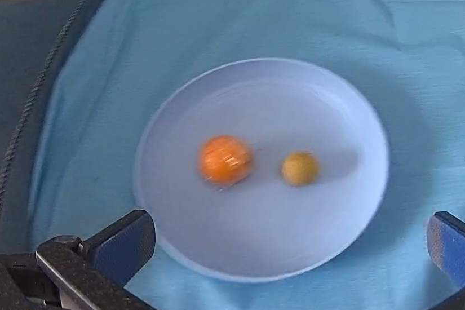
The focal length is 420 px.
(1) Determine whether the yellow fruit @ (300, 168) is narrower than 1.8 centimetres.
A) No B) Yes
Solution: A
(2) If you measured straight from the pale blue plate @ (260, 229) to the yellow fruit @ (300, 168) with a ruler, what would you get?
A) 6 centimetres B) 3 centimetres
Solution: A
